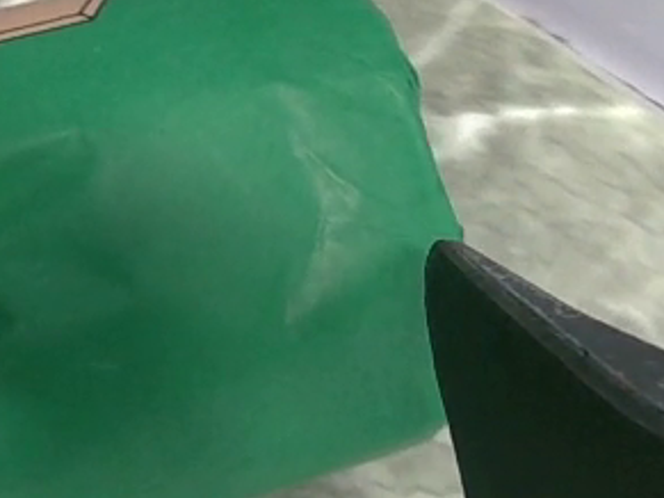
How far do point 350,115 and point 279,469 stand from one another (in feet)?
0.195

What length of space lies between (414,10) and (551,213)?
0.078m

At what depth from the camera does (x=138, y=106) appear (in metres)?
0.138

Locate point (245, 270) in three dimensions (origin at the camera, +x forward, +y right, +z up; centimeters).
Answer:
(14.3, -1.4, -0.3)

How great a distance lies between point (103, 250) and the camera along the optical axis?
0.445 feet

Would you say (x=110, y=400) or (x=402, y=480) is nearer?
(x=110, y=400)

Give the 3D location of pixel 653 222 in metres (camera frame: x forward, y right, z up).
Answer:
(0.307, 0.103, 0.009)

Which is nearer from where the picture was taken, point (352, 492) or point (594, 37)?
point (352, 492)

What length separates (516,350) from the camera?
0.113m

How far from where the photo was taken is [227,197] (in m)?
0.141

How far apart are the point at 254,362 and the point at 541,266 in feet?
0.544

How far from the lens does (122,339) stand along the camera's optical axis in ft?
0.454

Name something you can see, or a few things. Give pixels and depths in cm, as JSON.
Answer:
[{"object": "grey marbled worktop", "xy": [576, 167], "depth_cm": 29.9}, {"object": "green roll", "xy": [163, 327], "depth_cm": 14.0}]

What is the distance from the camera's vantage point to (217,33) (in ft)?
0.486

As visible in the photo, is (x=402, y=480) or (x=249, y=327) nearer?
(x=249, y=327)

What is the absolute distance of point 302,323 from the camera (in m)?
0.147

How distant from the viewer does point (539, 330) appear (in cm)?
10.8
